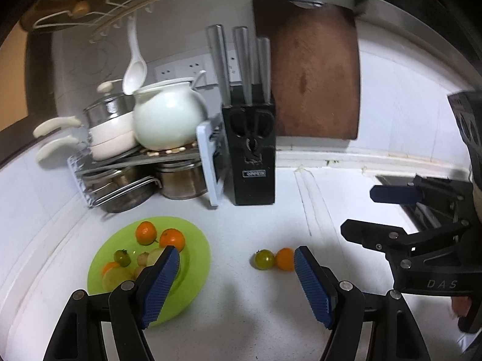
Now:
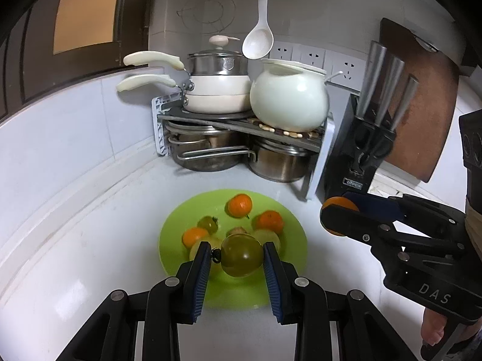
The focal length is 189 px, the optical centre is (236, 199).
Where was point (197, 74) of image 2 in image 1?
[93, 126]
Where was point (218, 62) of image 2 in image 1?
[107, 108]
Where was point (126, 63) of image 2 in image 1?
[36, 135]
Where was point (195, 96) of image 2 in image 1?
[96, 146]
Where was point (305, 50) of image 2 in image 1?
[185, 63]
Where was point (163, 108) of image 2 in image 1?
[79, 164]
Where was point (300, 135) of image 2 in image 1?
[183, 148]
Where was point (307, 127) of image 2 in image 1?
[185, 138]
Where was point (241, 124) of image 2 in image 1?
[135, 158]
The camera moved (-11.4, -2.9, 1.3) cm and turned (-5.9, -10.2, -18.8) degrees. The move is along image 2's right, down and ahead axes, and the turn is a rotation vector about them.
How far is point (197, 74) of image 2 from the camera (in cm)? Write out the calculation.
Same point in image 1: (93, 126)
Lens distortion: too large to triangulate
Depth by eye ~ 33.0 cm
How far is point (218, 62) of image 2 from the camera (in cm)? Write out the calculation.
Same point in image 1: (107, 108)
Lens distortion: too large to triangulate
Depth by eye ~ 31.2 cm
